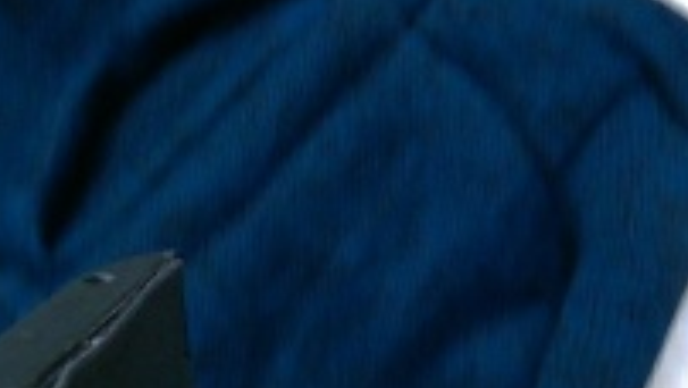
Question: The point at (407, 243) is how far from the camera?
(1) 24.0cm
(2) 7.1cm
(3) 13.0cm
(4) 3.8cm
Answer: (3) 13.0cm

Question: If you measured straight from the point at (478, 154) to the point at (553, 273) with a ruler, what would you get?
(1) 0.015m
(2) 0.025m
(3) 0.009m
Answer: (2) 0.025m

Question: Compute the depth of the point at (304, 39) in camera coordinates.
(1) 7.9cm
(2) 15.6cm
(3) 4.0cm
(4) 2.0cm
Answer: (2) 15.6cm

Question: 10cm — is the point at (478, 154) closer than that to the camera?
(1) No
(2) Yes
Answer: (1) No

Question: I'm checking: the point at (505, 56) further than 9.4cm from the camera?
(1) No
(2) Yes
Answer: (2) Yes

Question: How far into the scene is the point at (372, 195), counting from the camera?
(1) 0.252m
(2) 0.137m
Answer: (2) 0.137m

